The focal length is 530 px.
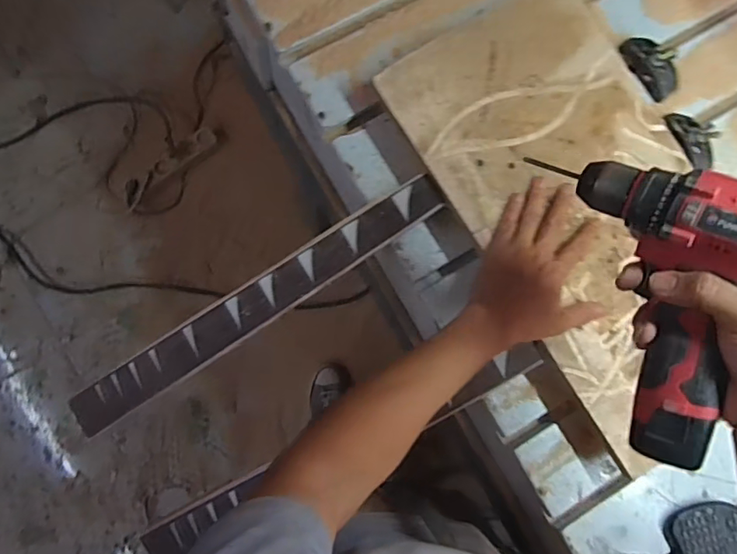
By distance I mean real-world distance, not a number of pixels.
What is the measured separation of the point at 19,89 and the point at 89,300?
626 mm

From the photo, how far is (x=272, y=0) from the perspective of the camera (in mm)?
612

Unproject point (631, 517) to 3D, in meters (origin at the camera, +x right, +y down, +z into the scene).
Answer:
(0.301, 0.275, 0.602)

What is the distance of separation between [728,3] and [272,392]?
1253 millimetres

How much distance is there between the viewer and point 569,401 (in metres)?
0.608

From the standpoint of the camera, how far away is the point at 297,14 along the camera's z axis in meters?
0.619

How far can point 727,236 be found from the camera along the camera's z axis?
1.109 feet

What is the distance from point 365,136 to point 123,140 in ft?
3.305

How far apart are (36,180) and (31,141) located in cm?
9.9

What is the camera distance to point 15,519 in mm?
1242

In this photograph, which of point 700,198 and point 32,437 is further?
point 32,437

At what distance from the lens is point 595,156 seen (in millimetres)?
585

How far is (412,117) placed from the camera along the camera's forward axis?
1.876 feet

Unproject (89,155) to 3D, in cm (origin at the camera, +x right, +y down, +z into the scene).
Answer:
(-72.5, -31.7, 137.0)

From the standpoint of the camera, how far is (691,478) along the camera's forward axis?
604mm

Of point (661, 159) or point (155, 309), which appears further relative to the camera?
point (155, 309)

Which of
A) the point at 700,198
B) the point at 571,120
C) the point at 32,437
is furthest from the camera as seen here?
the point at 32,437

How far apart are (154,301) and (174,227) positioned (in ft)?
0.649

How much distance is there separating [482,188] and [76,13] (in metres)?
1.409

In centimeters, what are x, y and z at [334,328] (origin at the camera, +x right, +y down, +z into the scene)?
(-10.2, 15.5, 158.0)

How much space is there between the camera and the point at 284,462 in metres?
0.394

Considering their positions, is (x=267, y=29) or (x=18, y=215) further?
(x=18, y=215)

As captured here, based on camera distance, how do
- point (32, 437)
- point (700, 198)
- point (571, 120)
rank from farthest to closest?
1. point (32, 437)
2. point (571, 120)
3. point (700, 198)
